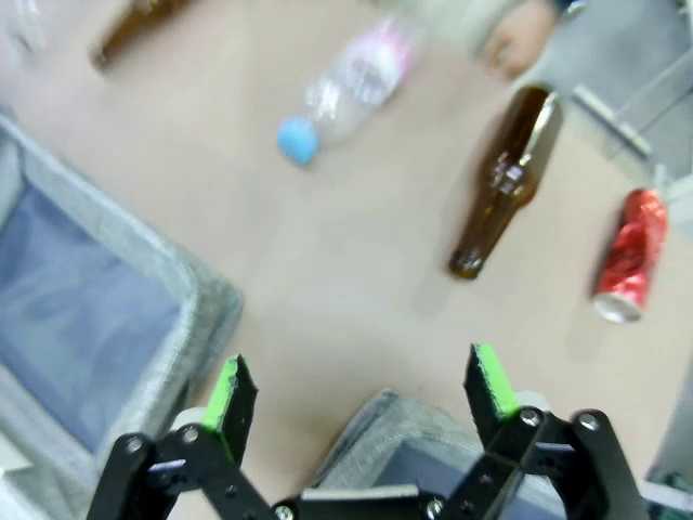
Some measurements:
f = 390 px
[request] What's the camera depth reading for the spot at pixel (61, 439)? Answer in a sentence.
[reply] The camera is 9.8 inches from the spot at pixel (61, 439).
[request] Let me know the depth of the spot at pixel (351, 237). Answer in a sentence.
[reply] It's about 12.3 inches away.
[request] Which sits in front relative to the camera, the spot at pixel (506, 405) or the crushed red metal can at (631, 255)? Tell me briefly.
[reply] The spot at pixel (506, 405).
